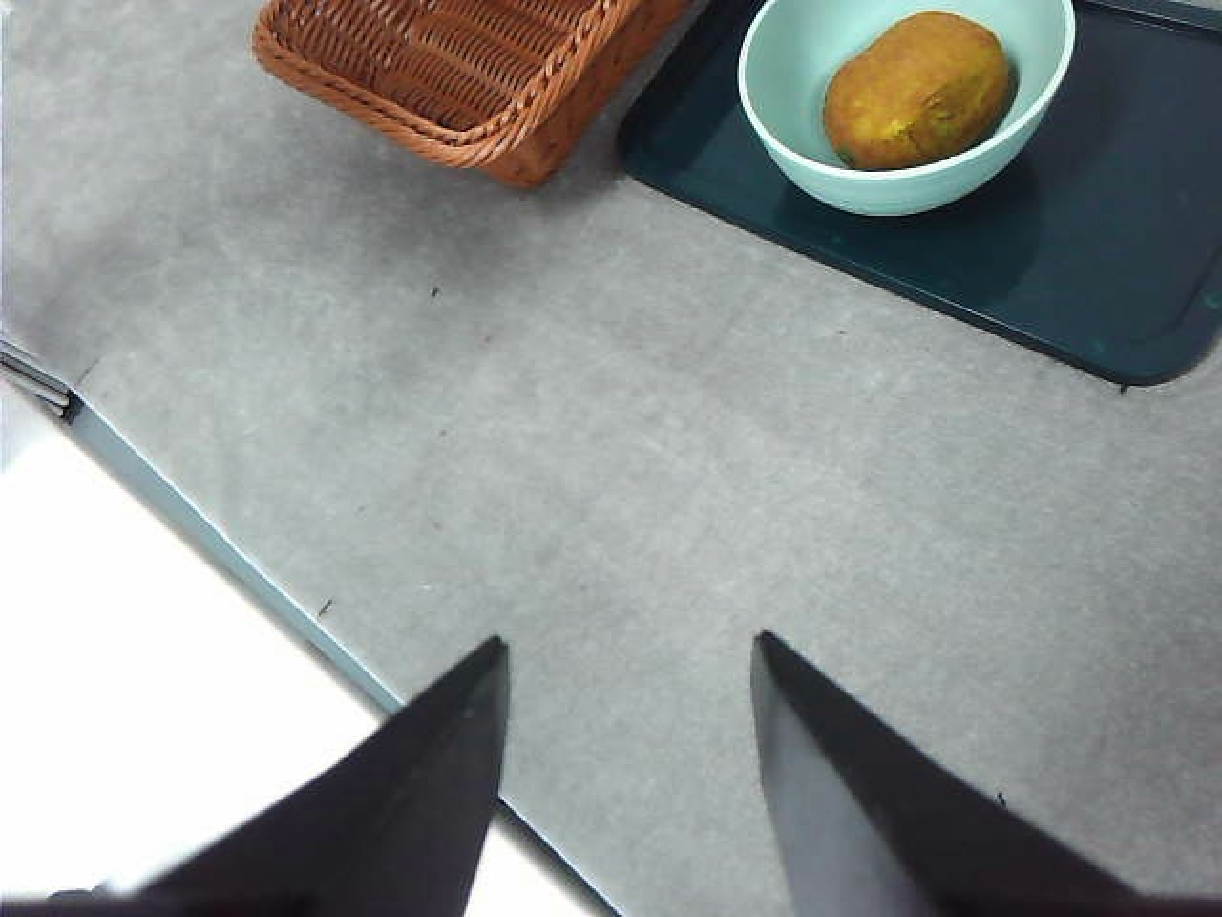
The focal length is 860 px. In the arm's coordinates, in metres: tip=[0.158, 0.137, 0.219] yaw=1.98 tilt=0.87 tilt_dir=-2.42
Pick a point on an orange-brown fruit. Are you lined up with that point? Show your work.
Orange-brown fruit: pixel (917, 90)
Spot straight below the gripper: (818, 783)
Gap right in the picture ≈ 0.064 m
Gap up in the picture ≈ 0.238 m
Picture right, in the arm's axes = (cos(yaw), sin(yaw)) = (cos(1.98), sin(1.98)) = (-0.398, 0.917)
Picture up, in the arm's axes = (-sin(yaw), cos(yaw)) = (-0.917, -0.398)
Move = gap right × picture right + gap up × picture up = 0.064 × (-0.398, 0.917) + 0.238 × (-0.917, -0.398) = (-0.244, -0.036) m
New position = tip + move = (0.158, 0.137) + (-0.244, -0.036) = (-0.086, 0.101) m
Distance to move = √((-0.244)² + (-0.036)²) = 0.247 m
Lined up (within 0.02 m)? 0.247 ≥ 0.02, so no
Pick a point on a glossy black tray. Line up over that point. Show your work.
Glossy black tray: pixel (1070, 251)
Spot straight below the gripper: (818, 783)
Gap right in the picture ≈ 0.112 m
Gap up in the picture ≈ 0.189 m
Picture right, in the arm's axes = (cos(yaw), sin(yaw)) = (cos(1.98), sin(1.98)) = (-0.398, 0.917)
Picture up, in the arm's axes = (-sin(yaw), cos(yaw)) = (-0.917, -0.398)
Move = gap right × picture right + gap up × picture up = 0.112 × (-0.398, 0.917) + 0.189 × (-0.917, -0.398) = (-0.218, 0.027) m
New position = tip + move = (0.158, 0.137) + (-0.218, 0.027) = (-0.060, 0.164) m
Distance to move = √((-0.218)² + 0.027²) = 0.220 m
Lined up to begin with (within 0.02 m)? 0.220 ≥ 0.02, so no
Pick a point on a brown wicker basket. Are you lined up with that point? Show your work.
Brown wicker basket: pixel (461, 65)
Spot straight below the gripper: (818, 783)
Gap right in the picture ≈ -0.154 m
Gap up in the picture ≈ 0.359 m
Picture right, in the arm's axes = (cos(yaw), sin(yaw)) = (cos(1.98), sin(1.98)) = (-0.398, 0.917)
Picture up, in the arm's axes = (-sin(yaw), cos(yaw)) = (-0.917, -0.398)
Move = gap right × picture right + gap up × picture up = -0.154 × (-0.398, 0.917) + 0.359 × (-0.917, -0.398) = (-0.268, -0.284) m
New position = tip + move = (0.158, 0.137) + (-0.268, -0.284) = (-0.110, -0.147) m
Distance to move = √((-0.268)² + (-0.284)²) = 0.390 m
Lined up (within 0.02 m)? 0.390 ≥ 0.02, so no
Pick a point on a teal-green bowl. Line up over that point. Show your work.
Teal-green bowl: pixel (802, 115)
Spot straight below the gripper: (818, 783)
Gap right in the picture ≈ 0.021 m
Gap up in the picture ≈ 0.264 m
Picture right, in the arm's axes = (cos(yaw), sin(yaw)) = (cos(1.98), sin(1.98)) = (-0.398, 0.917)
Picture up, in the arm's axes = (-sin(yaw), cos(yaw)) = (-0.917, -0.398)
Move = gap right × picture right + gap up × picture up = 0.021 × (-0.398, 0.917) + 0.264 × (-0.917, -0.398) = (-0.250, -0.086) m
New position = tip + move = (0.158, 0.137) + (-0.250, -0.086) = (-0.092, 0.051) m
Distance to move = √((-0.250)² + (-0.086)²) = 0.264 m
Lined up to begin with (within 0.02 m)? 0.264 ≥ 0.02, so no
